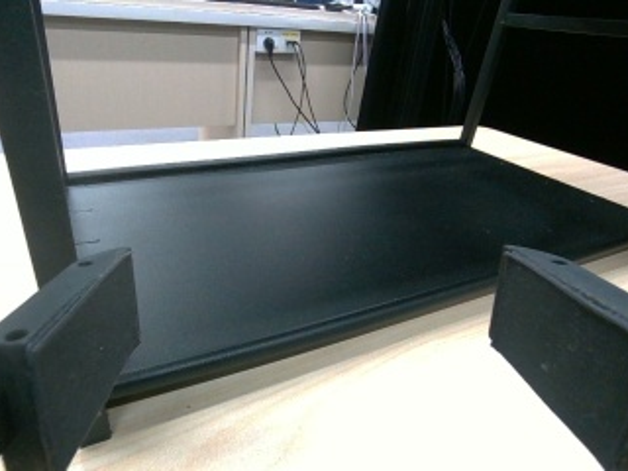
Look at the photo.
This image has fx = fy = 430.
[request] What's the 3D distance the point at <575, 122> to the point at <197, 454>? A rough figure will do. Tell me briefly.
[reply] distance from the point at <575, 122> to the point at <197, 454> is roughly 48 in
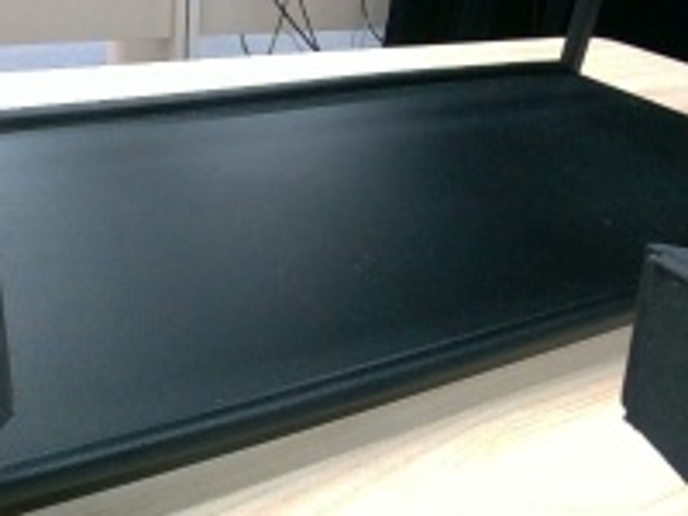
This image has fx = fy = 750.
[request] What's the 3D distance the point at <414, 404> to the point at <221, 25>? A rough figure will do. Tell me briefly.
[reply] distance from the point at <414, 404> to the point at <221, 25> is roughly 59 in
